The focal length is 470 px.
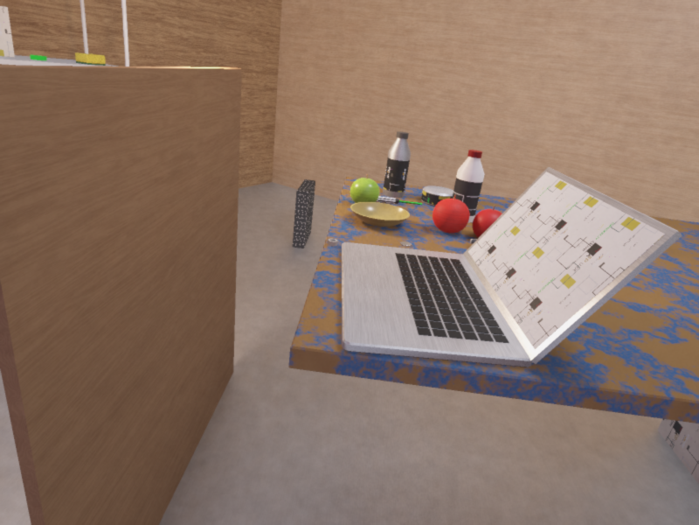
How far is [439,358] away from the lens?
0.539 metres

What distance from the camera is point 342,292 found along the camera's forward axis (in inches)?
25.48

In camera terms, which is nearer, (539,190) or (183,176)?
(539,190)

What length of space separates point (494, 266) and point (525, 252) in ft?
0.190

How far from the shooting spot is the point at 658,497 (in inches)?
53.78

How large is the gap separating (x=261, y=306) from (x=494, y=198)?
1188 mm

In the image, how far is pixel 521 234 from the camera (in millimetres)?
724

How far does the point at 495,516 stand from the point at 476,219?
0.816 metres

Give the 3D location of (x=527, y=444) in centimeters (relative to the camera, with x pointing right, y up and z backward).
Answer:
(56.5, -57.8, -150.3)

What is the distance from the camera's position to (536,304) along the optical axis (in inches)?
23.38

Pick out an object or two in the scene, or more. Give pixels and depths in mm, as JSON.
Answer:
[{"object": "laptop", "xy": [501, 279], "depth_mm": 693}, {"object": "bowl", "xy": [379, 213], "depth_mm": 1036}, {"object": "bottle", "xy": [397, 167], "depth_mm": 1181}, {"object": "can", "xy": [435, 194], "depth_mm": 1159}]

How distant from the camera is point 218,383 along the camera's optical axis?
1.488 metres

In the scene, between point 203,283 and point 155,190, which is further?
point 203,283

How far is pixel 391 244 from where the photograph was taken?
881mm

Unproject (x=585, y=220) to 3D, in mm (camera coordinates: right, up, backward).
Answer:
(308, 55, -617)

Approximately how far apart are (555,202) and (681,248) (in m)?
0.603

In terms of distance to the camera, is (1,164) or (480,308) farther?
(480,308)

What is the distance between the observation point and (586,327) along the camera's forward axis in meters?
0.660
